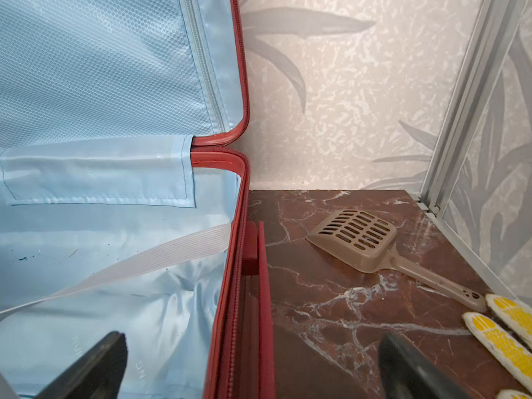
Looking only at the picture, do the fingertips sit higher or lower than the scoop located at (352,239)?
lower
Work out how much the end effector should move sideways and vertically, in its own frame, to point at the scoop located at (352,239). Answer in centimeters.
12.6 to the right / 10.2 down
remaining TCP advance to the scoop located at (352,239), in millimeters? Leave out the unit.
206
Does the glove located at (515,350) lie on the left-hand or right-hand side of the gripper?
right
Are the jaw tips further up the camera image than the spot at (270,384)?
yes
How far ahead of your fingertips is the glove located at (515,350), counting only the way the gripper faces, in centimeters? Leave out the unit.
8.4
